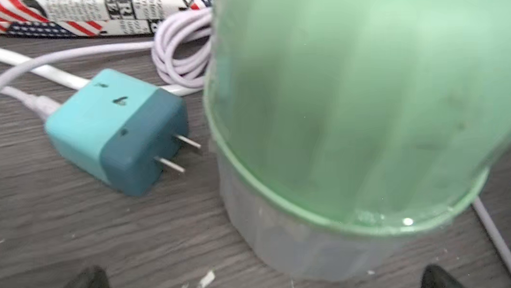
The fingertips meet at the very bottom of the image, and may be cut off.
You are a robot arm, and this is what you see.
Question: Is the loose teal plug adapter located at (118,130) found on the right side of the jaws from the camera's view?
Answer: No

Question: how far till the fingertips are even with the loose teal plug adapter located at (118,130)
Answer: Approximately 4 centimetres

